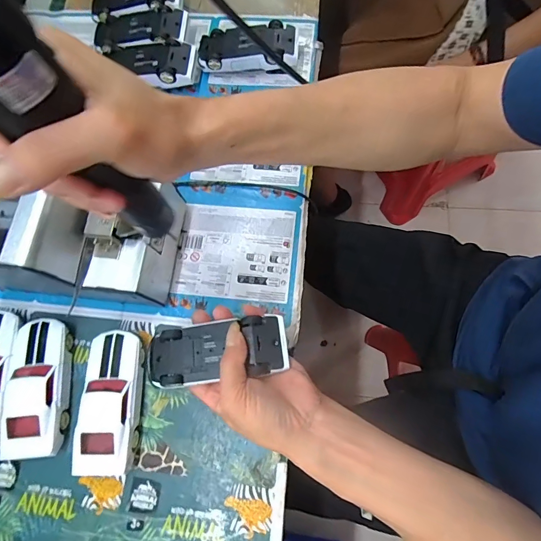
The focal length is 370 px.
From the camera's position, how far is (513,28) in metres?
0.53

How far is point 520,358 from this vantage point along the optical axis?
0.38 meters

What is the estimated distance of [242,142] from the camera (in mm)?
238

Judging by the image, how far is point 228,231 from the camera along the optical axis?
1.386ft

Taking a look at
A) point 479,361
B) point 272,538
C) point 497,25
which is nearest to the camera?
point 272,538

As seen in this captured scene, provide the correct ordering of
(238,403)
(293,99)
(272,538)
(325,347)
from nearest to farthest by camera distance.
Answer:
1. (293,99)
2. (238,403)
3. (272,538)
4. (325,347)

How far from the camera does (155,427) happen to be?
37.4 cm

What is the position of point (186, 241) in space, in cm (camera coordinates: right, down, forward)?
(-9.8, -3.4, 42.3)

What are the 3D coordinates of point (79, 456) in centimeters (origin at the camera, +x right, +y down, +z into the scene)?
(-17.7, 17.1, 34.6)

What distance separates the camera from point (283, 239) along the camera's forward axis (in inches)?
16.33

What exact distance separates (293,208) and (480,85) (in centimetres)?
21.2

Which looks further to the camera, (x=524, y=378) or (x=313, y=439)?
(x=524, y=378)

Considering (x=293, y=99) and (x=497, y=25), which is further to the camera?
(x=497, y=25)

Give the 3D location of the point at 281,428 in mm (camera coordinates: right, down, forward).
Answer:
(9, 125, 294)

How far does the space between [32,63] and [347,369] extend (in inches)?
42.19

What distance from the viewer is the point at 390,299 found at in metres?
0.58

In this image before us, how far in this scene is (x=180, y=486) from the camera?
0.36 meters

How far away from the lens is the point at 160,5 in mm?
466

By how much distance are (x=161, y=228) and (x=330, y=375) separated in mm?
892

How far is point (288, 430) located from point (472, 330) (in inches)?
12.47

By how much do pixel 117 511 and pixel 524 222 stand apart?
52.01 inches

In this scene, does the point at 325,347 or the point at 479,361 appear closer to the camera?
the point at 479,361

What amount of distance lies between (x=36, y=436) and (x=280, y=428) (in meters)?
0.24
